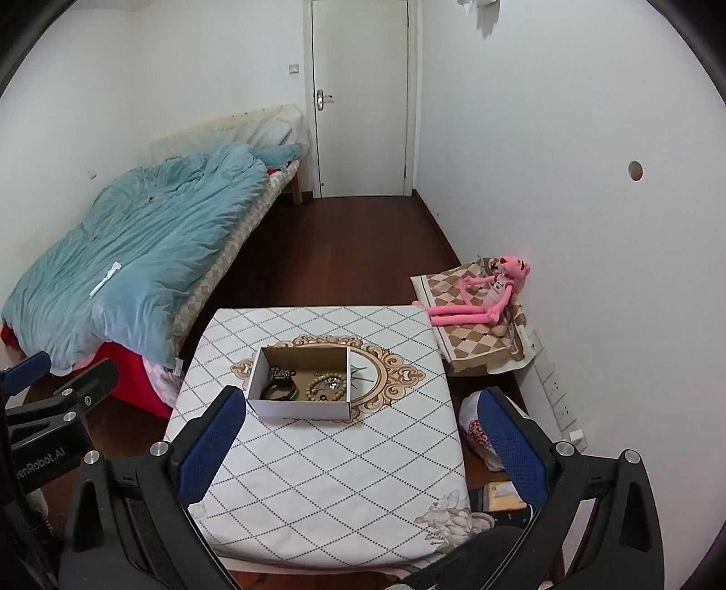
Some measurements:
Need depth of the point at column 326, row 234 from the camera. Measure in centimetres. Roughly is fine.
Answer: 192
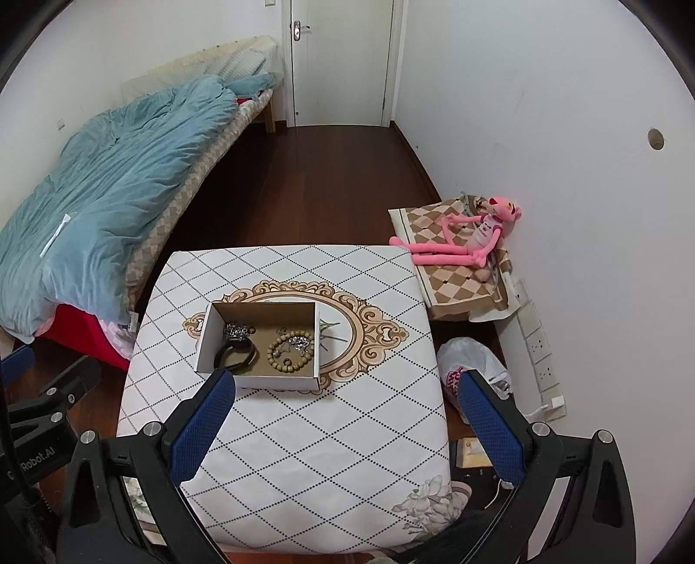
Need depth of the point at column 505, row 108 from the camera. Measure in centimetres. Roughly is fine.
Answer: 61
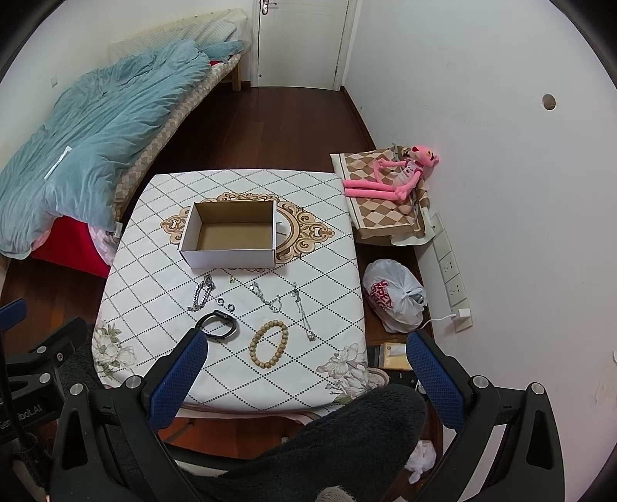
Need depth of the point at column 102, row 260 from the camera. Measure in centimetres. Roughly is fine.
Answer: 56
